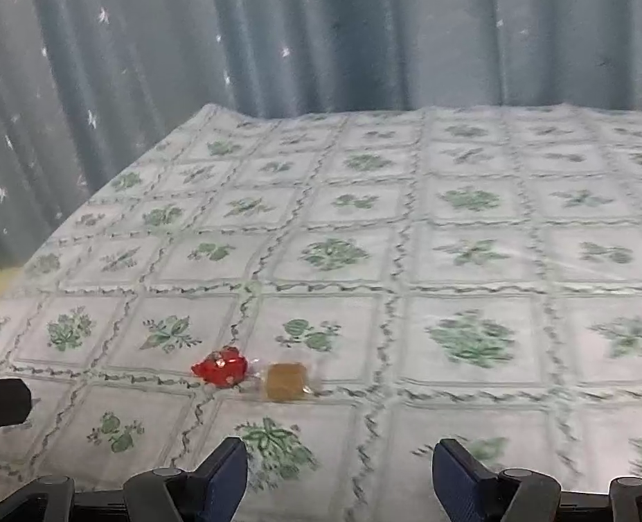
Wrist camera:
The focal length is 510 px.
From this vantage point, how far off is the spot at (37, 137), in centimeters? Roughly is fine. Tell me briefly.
In camera coordinates, the spot at (37, 137) has a depth of 84 cm.
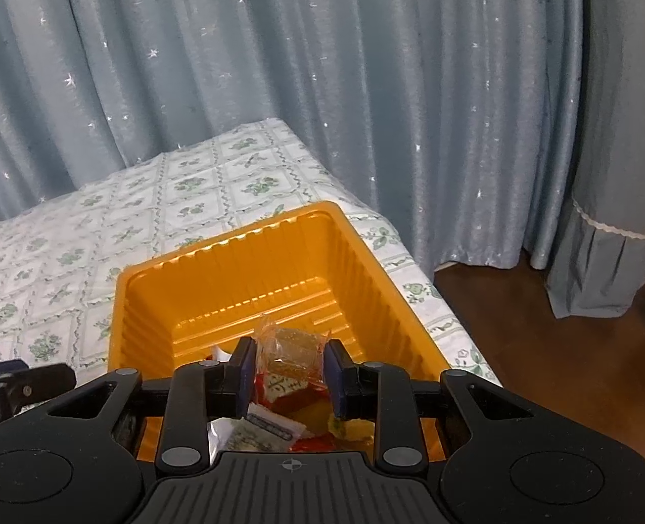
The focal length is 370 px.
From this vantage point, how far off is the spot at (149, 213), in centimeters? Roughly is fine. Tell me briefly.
In camera coordinates, the spot at (149, 213) has a depth of 51 cm.
